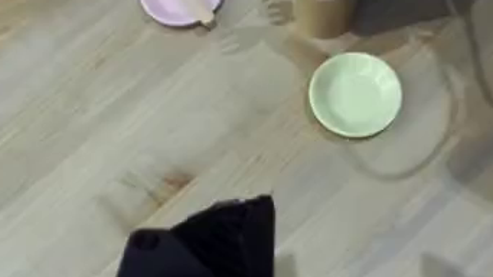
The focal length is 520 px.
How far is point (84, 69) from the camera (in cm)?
48.4
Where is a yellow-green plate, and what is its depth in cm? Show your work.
Position in the image: (355, 88)
Edge pixels: (309, 95), (401, 95)
Apparent size = 401 − 309 = 92 px
Actual size ≈ 7.9 cm
Distance from the camera = focal length × actual size / apparent size = 520 × 7.9 / 92 = 44.7 cm
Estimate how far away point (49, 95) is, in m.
0.478
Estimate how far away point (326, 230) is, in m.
0.431
